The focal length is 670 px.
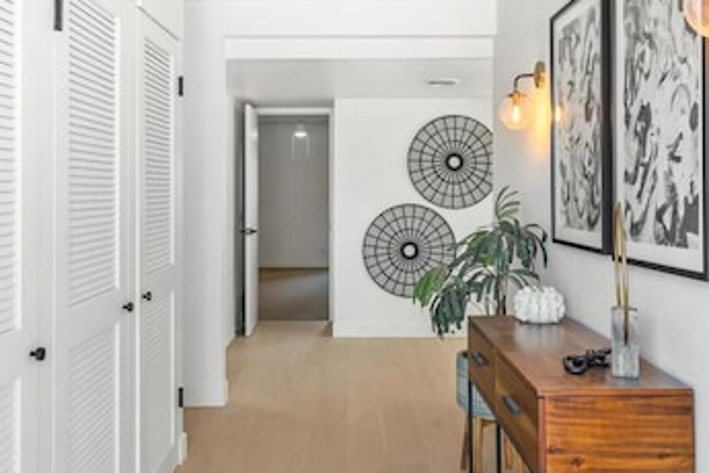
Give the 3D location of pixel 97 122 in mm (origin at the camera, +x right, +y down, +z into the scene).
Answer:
(-871, -389, 2221)

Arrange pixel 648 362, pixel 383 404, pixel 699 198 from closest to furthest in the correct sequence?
pixel 699 198, pixel 648 362, pixel 383 404

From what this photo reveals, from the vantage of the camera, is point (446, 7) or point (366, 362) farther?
point (366, 362)

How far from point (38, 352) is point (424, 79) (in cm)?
385

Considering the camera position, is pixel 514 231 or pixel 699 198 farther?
pixel 514 231

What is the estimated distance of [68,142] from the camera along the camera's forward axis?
6.52 ft

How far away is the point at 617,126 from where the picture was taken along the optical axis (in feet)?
7.32

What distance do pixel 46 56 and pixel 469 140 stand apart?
484 cm

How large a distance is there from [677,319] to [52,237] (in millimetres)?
1785

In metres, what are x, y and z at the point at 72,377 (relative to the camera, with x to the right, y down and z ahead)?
(-0.88, 0.43, 2.08)

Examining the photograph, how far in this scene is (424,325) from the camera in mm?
6351

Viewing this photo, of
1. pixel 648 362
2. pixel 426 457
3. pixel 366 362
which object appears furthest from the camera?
pixel 366 362

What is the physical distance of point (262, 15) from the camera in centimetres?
406

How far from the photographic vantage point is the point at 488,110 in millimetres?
6250

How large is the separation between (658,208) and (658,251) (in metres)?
0.12

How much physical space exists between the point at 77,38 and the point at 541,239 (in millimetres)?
2099

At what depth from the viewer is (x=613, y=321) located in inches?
75.3

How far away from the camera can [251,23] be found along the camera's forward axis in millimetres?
4066

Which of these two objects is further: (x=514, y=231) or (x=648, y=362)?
(x=514, y=231)

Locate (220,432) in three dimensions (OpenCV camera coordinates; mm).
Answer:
(-756, 1099, 3822)

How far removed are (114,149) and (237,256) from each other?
153 inches

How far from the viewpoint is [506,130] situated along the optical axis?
3.85 m

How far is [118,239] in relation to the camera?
8.04 feet
